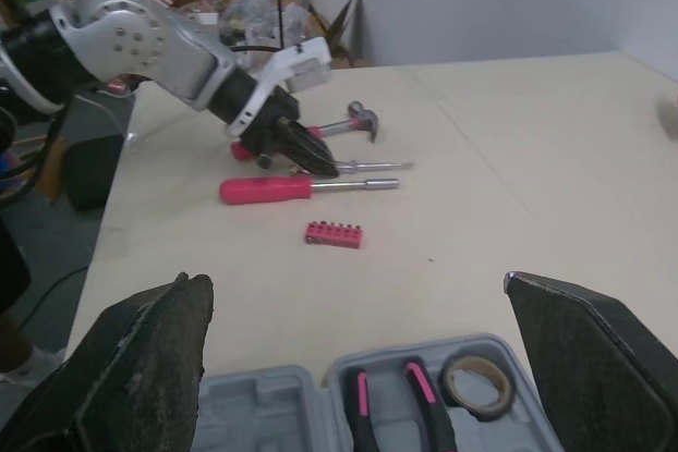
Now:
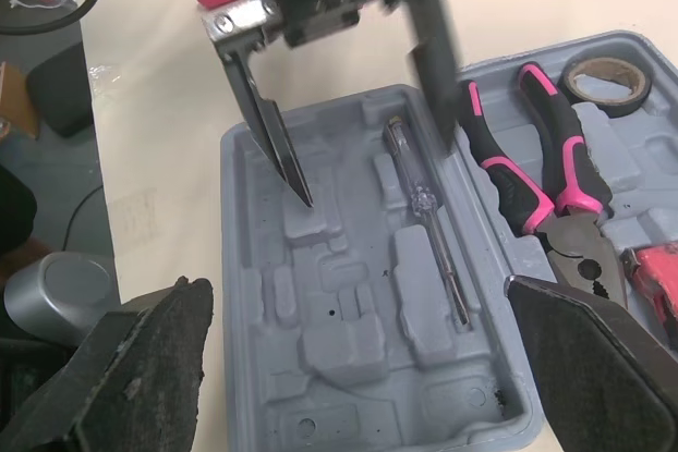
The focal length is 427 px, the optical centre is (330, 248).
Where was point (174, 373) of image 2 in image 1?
on the gripper
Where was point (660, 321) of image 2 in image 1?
out of view
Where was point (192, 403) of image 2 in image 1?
on the gripper
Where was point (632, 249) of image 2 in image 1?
out of view
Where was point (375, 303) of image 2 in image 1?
out of view
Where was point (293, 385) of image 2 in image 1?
out of view
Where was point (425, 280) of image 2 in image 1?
out of view
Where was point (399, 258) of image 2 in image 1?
out of view
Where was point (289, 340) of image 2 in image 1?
out of view
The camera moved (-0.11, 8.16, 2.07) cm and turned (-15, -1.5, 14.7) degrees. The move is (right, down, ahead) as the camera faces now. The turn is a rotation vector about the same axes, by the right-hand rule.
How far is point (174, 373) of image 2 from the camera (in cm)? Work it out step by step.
Same point in image 1: it moves with the camera, so can't triangulate
Depth ≈ 7.5 cm
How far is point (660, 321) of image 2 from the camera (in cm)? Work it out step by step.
Same point in image 1: out of view, so can't triangulate
Depth ≈ 17.3 cm
